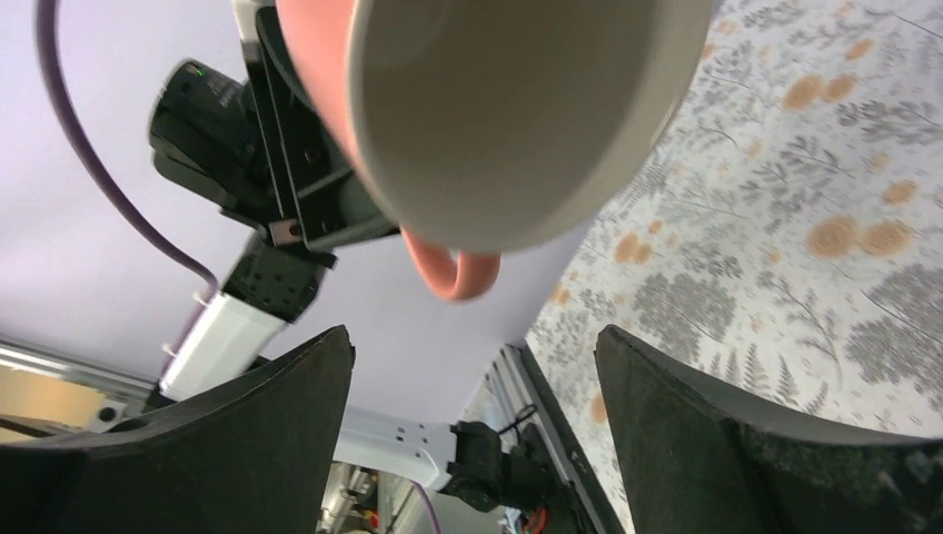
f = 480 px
- the mug at (x=496, y=105) from gripper fingertips: 6.9 cm.
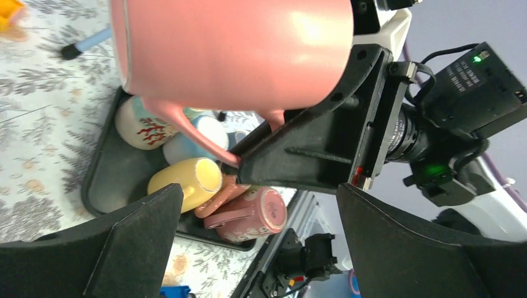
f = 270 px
- the black tray at (x=123, y=167) from gripper fingertips: 34.1 cm.
